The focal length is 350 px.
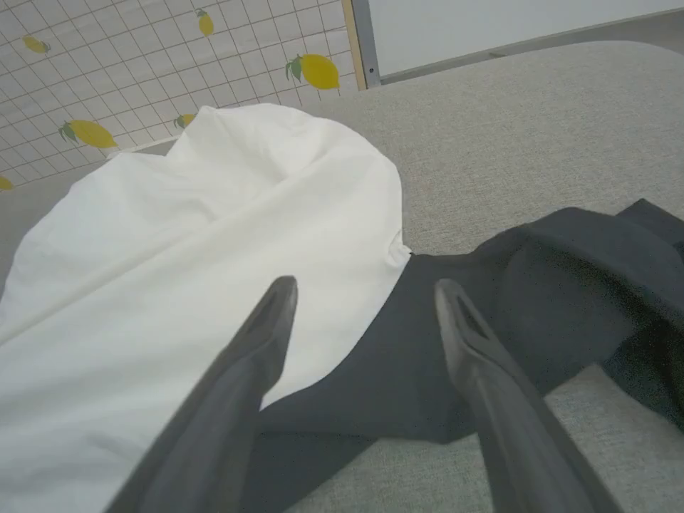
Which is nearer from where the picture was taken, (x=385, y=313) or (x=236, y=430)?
(x=236, y=430)

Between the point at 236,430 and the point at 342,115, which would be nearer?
the point at 236,430

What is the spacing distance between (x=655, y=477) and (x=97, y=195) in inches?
15.39

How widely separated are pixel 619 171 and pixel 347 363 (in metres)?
0.22

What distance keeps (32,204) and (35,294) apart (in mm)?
189

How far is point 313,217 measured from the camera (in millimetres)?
236

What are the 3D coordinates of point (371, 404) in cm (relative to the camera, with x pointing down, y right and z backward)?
(7.1, 1.4, -16.7)

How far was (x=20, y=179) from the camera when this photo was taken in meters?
0.95

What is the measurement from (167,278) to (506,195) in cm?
22.9

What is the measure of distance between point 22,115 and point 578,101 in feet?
3.70

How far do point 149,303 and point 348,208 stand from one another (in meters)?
0.14

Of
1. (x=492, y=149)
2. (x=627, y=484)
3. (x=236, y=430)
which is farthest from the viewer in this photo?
(x=492, y=149)

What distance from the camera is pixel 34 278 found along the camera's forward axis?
25.2cm

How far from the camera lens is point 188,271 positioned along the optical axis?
22.7cm

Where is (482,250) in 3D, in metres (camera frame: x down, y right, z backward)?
(-0.004, 0.084, -0.205)

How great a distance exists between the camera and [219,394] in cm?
6.8

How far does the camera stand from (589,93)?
297mm

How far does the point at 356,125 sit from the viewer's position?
1.084ft

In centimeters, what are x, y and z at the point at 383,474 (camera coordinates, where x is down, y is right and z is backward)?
(9.3, 1.8, -14.6)

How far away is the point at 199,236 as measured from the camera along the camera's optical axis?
235 mm

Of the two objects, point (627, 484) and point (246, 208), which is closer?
point (627, 484)

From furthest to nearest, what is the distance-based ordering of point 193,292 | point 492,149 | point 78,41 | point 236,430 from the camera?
point 78,41 → point 492,149 → point 193,292 → point 236,430

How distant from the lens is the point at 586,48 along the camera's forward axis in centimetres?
36.5
